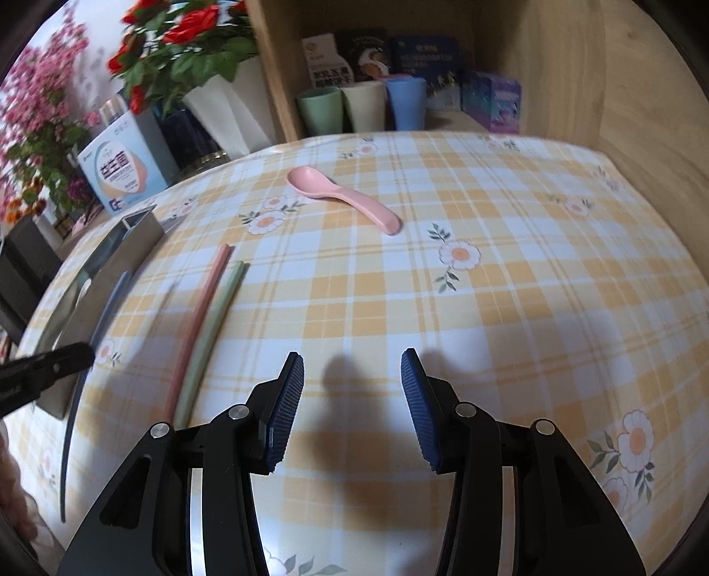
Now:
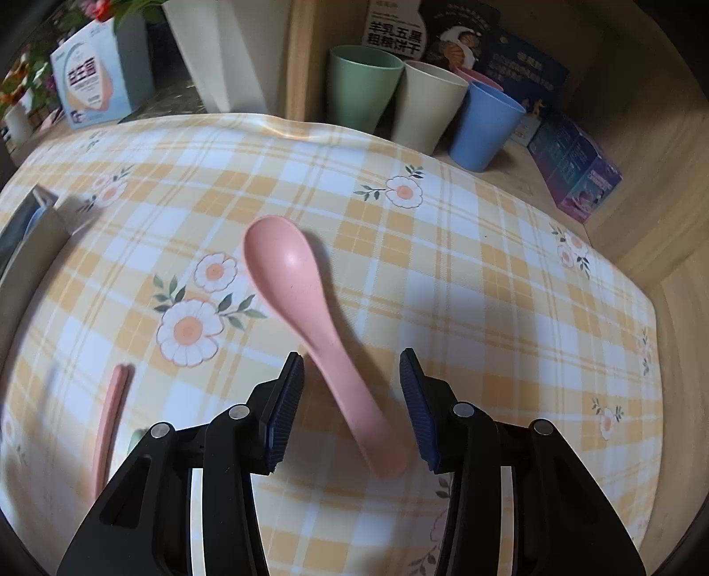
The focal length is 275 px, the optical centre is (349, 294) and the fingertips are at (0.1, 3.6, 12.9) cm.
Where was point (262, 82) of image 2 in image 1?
[264, 129]
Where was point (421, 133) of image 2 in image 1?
[370, 123]
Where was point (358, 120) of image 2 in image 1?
[329, 130]
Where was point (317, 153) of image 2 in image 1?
[311, 149]
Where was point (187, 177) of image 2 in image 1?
[240, 184]
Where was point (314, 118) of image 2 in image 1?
[303, 137]
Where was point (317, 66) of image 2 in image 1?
[293, 108]
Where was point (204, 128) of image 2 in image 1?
[239, 164]
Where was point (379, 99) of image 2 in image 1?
[335, 113]
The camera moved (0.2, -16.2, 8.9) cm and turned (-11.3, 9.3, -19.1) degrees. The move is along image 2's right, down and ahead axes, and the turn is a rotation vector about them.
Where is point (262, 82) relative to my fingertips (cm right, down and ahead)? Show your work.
In image 1: (264, 129)
Lens distortion: too large to triangulate
Depth ≈ 19.7 cm
Right of the camera ≈ -8.5 cm
Down from the camera ≈ -20.6 cm
From the fingertips = (right, down, depth) − fingertips = (-8.5, -20.6, 19.7) − (0.1, 3.6, 12.9) = (-8.6, -24.2, 6.8) cm
Is that point where the fingertips would close? no
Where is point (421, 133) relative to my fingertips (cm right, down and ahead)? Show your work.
In image 1: (370, 123)
Lens distortion: too large to triangulate
Depth ≈ 24.8 cm
Right of the camera ≈ 7.6 cm
Down from the camera ≈ -17.1 cm
From the fingertips = (right, down, depth) − fingertips = (7.6, -17.1, 24.8) − (0.1, 3.6, 12.9) = (7.5, -20.7, 11.9) cm
Is that point where the fingertips would close? no
